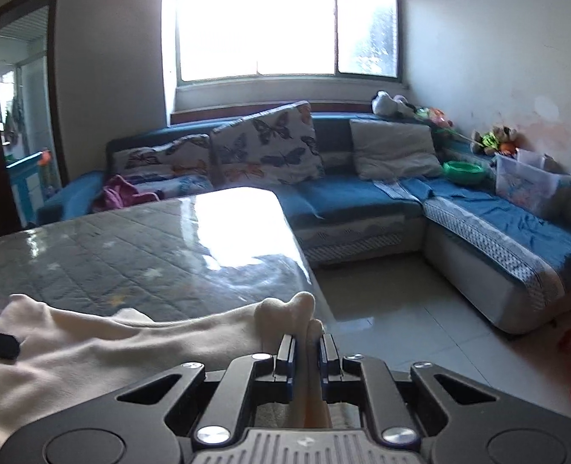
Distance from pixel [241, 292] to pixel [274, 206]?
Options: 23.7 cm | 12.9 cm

23.7 cm

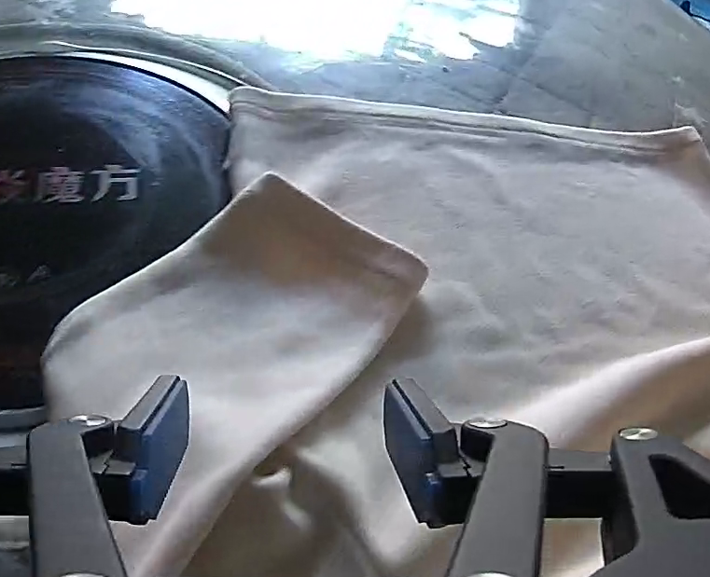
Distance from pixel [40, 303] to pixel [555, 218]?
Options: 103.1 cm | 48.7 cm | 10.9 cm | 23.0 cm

23.0 cm

